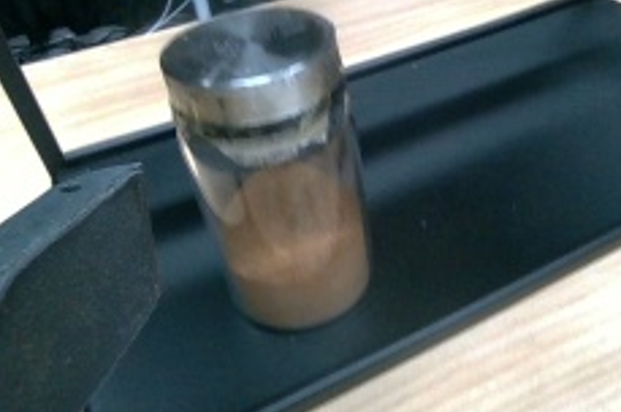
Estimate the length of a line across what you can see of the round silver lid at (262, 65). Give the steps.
True size: about 4.7 cm
Edge pixels: (168, 87), (338, 49)
Apparent size = sqrt((338 - 168)^2 + (87 - 49)^2) = 174 px
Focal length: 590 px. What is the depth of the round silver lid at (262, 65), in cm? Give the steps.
Depth = focal length * true size / apparent size = 590 * 4.7 / 174 = 15.9 cm
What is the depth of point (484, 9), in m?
0.407
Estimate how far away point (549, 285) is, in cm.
20.1
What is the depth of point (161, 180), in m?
0.268
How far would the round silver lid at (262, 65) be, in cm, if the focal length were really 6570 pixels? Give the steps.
Depth = focal length * true size / apparent size = 6570 * 4.7 / 174 = 177.5 cm
